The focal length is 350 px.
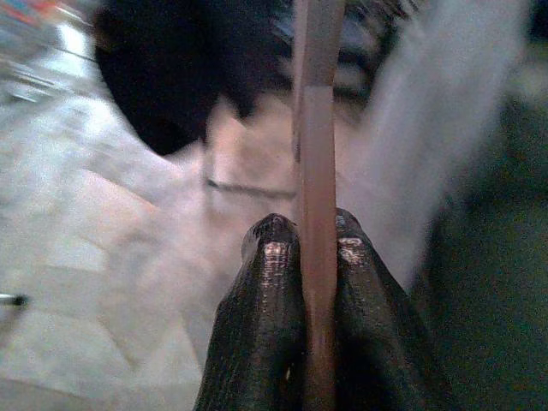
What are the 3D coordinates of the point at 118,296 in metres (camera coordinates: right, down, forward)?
(-0.388, 0.237, 0.858)

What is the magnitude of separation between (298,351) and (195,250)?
3.069 feet

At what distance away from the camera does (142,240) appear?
0.972 meters

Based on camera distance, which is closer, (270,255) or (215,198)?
(270,255)

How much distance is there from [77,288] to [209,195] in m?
0.446

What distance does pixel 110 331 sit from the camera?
31.80 inches

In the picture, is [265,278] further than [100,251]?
No

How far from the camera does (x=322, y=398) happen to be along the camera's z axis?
62 millimetres

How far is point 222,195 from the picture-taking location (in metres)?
1.118

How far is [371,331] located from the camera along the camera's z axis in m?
0.056

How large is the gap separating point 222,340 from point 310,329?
0.016 m

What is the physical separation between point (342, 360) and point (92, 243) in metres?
1.032

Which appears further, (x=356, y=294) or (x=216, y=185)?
(x=216, y=185)

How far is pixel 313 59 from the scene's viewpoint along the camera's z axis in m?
0.069

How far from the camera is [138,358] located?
776 millimetres

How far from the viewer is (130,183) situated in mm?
1129

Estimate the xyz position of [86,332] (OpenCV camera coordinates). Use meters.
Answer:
(-0.440, 0.306, 0.804)

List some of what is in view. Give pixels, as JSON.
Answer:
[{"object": "thin pinkish hanger", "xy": [316, 128]}]
